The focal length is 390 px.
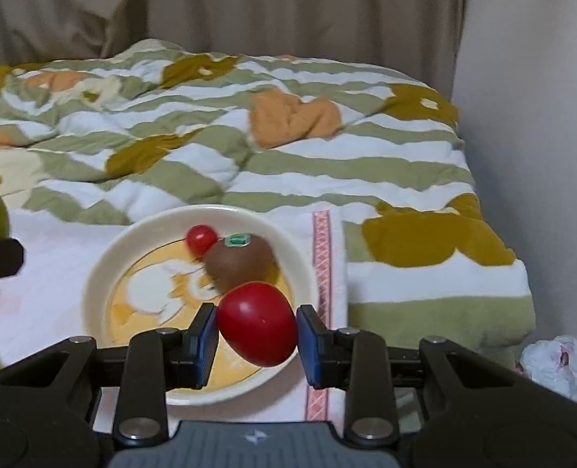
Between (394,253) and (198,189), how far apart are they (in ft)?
1.211

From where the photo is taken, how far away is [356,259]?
1.785ft

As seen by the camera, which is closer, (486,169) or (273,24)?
(486,169)

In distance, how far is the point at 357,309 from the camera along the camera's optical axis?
0.495 m

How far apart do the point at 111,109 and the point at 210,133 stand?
0.404 metres

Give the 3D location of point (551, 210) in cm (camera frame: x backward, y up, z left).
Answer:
(-69.4, 4.2, -54.8)

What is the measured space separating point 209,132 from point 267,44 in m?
0.710

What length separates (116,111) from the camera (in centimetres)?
95.4

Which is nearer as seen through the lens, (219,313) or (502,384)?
(502,384)

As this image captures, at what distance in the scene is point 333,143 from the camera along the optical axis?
85.5 cm

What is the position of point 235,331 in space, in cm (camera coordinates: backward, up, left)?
(-13.5, -3.4, 1.8)

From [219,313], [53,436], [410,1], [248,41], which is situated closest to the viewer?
[53,436]

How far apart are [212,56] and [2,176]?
785mm

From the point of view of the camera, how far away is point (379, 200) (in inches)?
27.23

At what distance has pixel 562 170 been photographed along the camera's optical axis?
645 mm

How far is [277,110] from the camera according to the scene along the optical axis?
2.870 ft

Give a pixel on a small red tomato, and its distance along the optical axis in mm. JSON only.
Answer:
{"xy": [201, 237], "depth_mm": 361}

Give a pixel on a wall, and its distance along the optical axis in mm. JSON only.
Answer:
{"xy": [567, 106], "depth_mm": 605}

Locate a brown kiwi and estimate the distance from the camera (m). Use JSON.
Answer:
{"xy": [241, 261], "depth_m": 0.324}

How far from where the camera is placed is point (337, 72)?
1.131m

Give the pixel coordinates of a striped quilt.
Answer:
(194,132)
